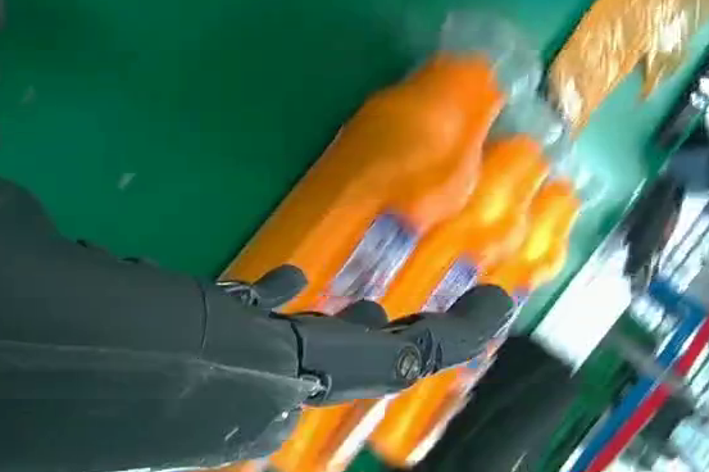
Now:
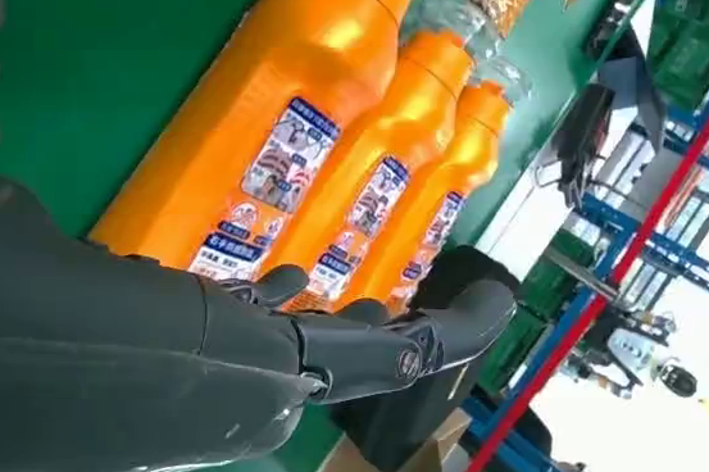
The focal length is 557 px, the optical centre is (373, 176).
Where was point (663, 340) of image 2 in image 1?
out of view
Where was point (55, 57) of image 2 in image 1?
[180, 168]
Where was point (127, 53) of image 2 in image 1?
[238, 163]
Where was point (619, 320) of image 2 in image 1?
[685, 411]
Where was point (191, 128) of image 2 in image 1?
[287, 232]
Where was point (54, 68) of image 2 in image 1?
[177, 178]
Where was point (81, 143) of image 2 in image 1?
[189, 239]
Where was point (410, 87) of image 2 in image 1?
[486, 193]
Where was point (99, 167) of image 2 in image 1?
[201, 259]
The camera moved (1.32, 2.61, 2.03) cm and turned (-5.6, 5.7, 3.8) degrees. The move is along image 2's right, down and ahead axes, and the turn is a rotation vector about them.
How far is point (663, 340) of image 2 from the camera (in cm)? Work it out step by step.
In image 1: out of view, so can't triangulate
Depth ≈ 377.3 cm
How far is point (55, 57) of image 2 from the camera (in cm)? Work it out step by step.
In image 1: (180, 168)
Lens distortion: small
With the camera's turn undone = (180, 168) rotated by (5.6, -5.7, -3.8) degrees = (112, 127)
Parallax in y = 127 − 57 = 70 px
Pixels from centre = 127 − 176 = -49 px
Depth = (focal length × move down − pixels from centre × move ahead) / parallax = (557 × 2.61 − (-49) × 2.03) / 70 = (1453.77 − (-99.47)) / 70 = 1553.24 / 70 = 22.2 cm
